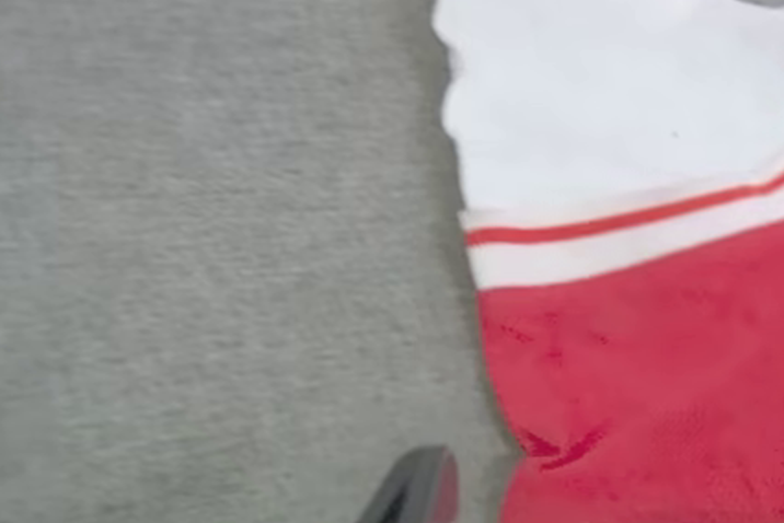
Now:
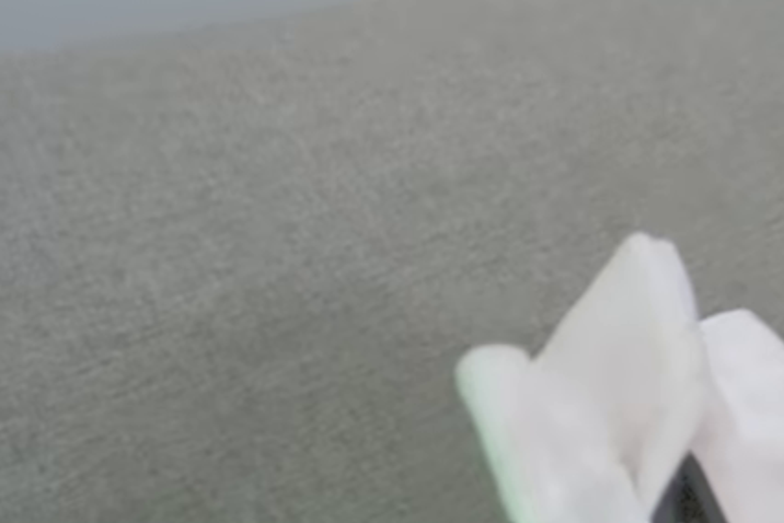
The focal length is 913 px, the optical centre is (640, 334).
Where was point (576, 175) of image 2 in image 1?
out of view
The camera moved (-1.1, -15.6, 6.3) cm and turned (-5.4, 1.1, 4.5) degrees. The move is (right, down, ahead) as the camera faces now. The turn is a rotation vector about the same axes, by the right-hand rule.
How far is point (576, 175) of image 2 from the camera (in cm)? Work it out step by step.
Match in image 1: out of view, so can't triangulate
Estimated depth ≈ 24.9 cm
